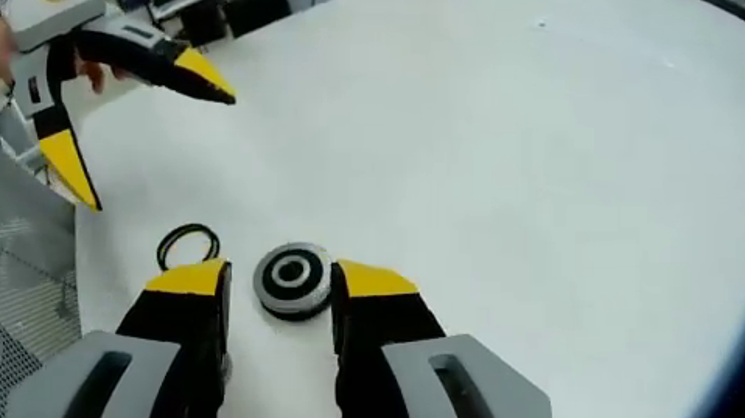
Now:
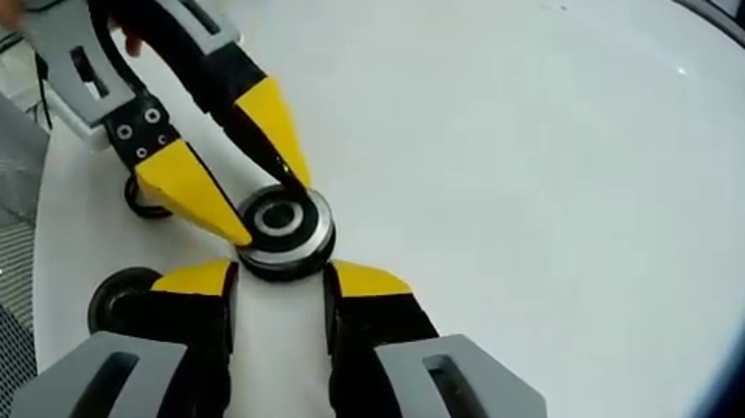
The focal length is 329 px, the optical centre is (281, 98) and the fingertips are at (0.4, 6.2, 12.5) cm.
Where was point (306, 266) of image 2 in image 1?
[314, 309]
